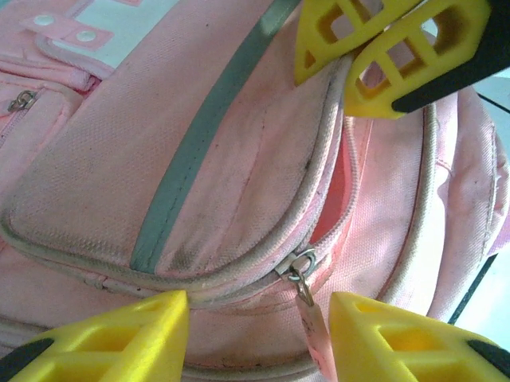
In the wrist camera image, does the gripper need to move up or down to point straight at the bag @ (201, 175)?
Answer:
Up.
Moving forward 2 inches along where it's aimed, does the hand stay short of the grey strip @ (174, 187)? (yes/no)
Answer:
No.
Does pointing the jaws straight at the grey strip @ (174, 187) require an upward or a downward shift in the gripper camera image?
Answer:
Up.
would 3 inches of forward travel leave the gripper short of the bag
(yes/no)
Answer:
No.
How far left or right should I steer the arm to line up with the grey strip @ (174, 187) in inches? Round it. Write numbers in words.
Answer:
Left by one inch.
